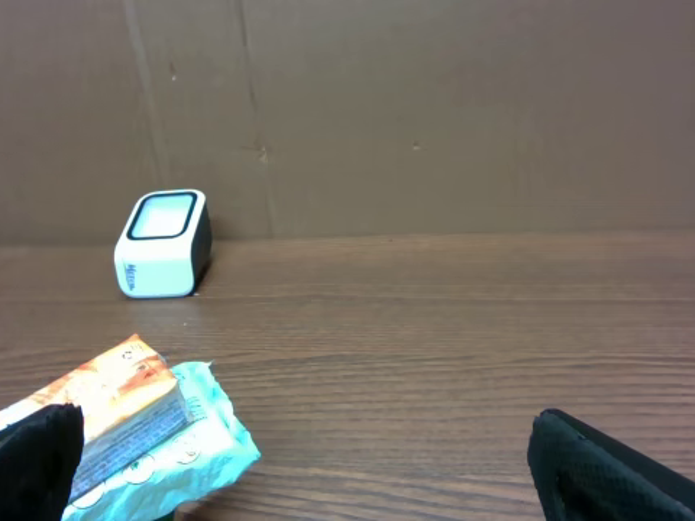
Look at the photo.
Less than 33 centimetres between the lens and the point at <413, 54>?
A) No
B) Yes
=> A) No
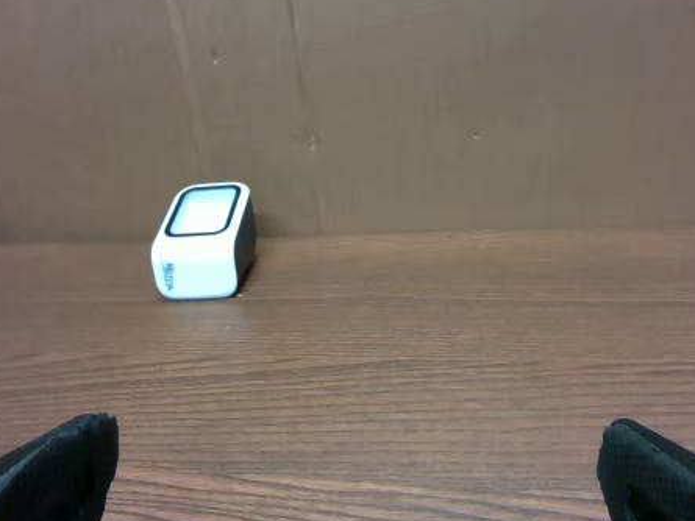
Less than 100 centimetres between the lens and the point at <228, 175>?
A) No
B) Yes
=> B) Yes
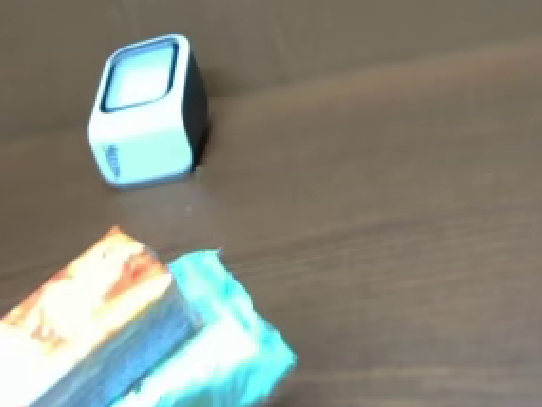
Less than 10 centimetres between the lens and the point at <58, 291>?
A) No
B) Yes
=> A) No
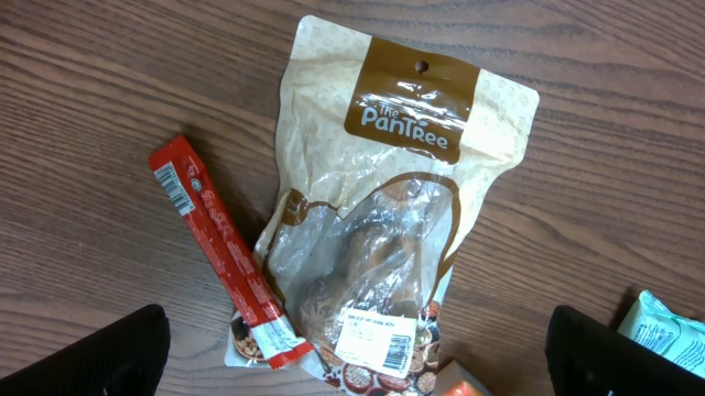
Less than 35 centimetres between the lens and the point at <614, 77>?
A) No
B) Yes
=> B) Yes
